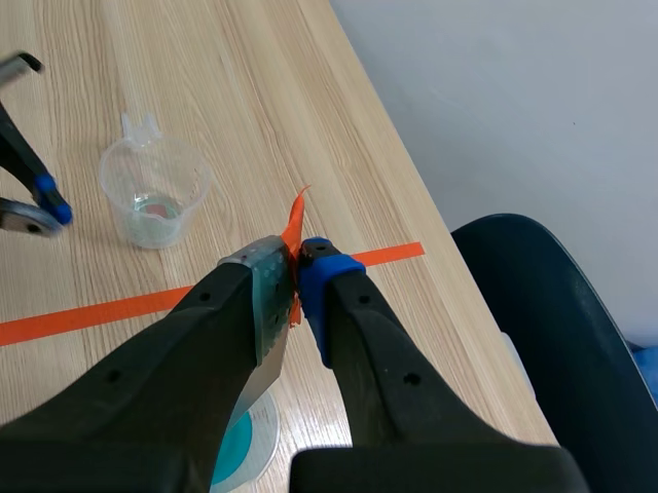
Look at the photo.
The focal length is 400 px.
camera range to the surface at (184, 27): 58 cm
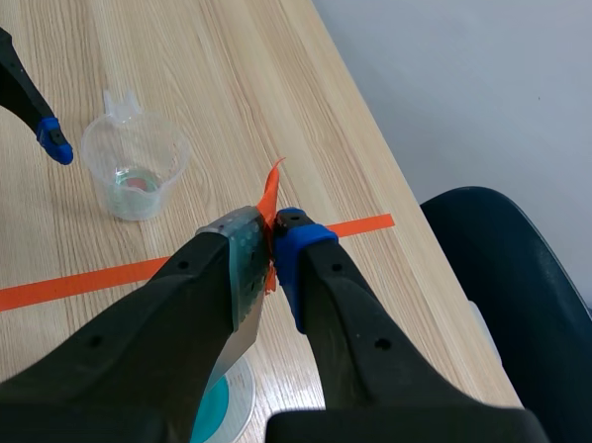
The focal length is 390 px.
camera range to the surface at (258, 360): 41 cm
